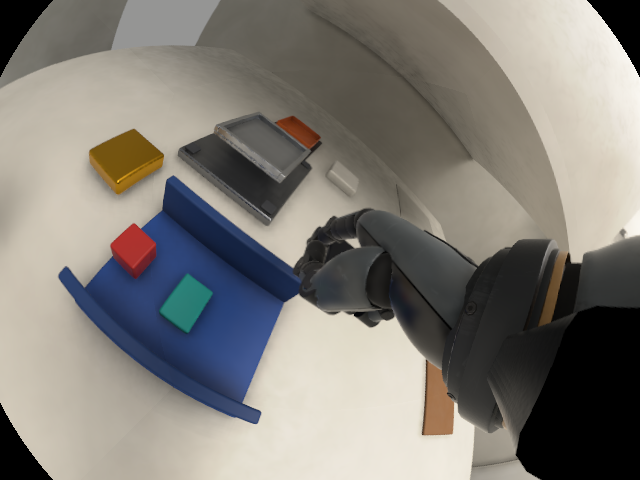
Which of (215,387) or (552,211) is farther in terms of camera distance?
(552,211)

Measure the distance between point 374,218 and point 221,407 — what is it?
0.607ft

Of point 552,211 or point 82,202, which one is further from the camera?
point 552,211

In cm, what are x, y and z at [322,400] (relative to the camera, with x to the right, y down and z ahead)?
(0.4, 22.7, 24.7)

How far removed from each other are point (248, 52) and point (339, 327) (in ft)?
5.468

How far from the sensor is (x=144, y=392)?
0.422 ft

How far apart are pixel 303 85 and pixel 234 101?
0.842 m

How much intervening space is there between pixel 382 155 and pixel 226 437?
1504 mm

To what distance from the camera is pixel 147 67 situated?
1.190ft

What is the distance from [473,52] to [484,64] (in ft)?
0.096

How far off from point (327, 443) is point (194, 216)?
0.351 metres

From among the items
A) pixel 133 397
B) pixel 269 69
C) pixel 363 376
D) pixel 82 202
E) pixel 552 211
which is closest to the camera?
pixel 133 397

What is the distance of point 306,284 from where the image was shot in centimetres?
12.1

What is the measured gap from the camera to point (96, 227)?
170 mm

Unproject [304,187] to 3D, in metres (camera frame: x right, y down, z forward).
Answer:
(-0.037, -0.125, 0.504)

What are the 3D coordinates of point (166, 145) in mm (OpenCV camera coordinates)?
(-285, -175, 304)

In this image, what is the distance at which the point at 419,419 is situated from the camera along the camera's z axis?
31.8 cm

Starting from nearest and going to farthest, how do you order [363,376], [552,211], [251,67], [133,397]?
[133,397], [363,376], [552,211], [251,67]

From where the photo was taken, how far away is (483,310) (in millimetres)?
42

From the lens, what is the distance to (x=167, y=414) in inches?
5.13

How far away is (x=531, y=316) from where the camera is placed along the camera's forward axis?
0.095 ft

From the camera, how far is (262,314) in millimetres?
264

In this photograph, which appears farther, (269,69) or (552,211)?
(269,69)
